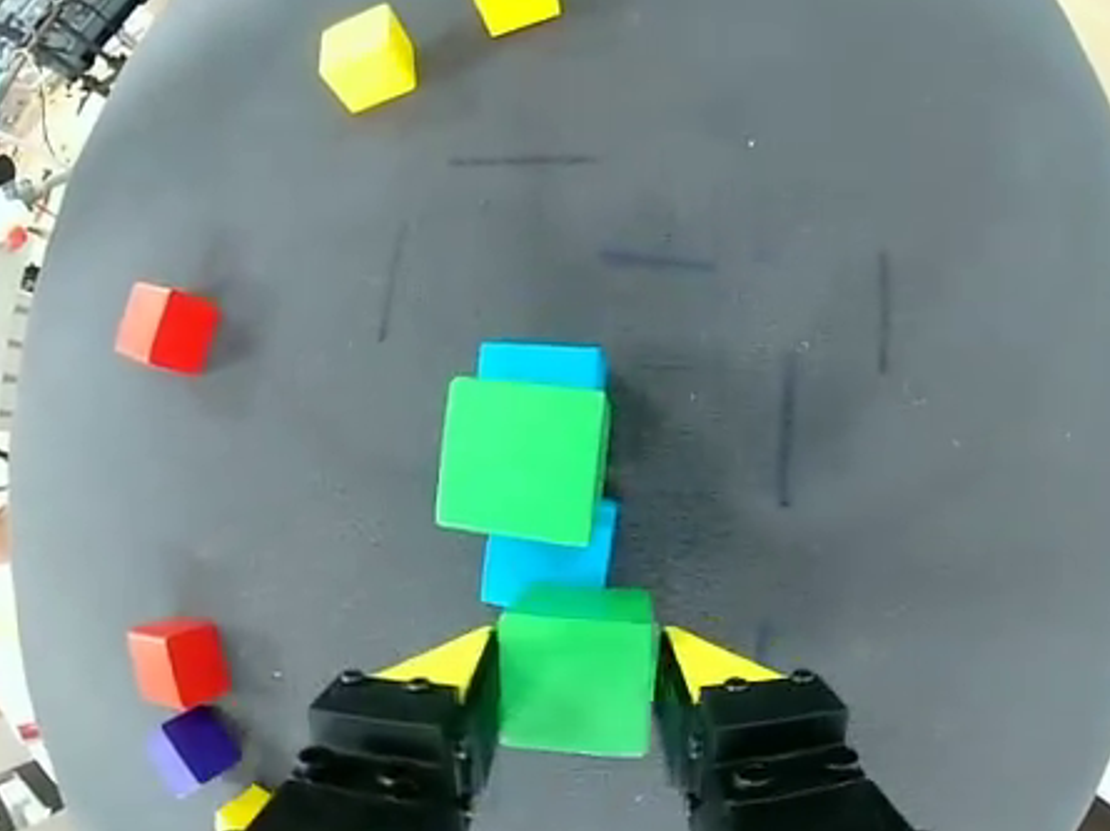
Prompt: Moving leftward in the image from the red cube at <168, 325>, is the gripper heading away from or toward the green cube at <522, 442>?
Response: Away from

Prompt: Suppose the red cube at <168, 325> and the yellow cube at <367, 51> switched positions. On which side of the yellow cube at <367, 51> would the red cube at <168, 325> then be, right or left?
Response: Right

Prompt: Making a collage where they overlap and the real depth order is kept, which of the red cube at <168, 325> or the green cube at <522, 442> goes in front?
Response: The green cube

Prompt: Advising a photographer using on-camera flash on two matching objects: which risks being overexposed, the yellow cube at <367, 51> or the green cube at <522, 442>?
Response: The green cube

